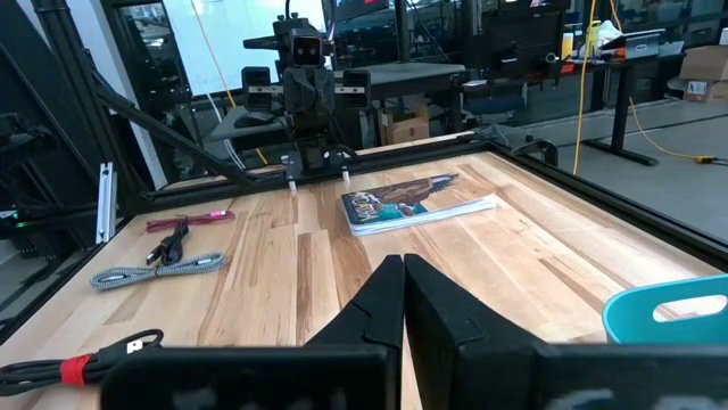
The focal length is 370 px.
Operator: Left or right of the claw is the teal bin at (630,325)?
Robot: Right.
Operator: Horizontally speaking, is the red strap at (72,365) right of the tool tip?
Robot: Nope.
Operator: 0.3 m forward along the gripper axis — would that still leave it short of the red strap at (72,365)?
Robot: Nope.
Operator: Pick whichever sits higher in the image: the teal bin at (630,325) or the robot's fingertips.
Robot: The robot's fingertips.
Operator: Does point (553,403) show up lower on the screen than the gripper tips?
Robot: Yep.
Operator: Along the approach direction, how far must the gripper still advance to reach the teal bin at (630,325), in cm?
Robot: Roughly 10.1 cm.
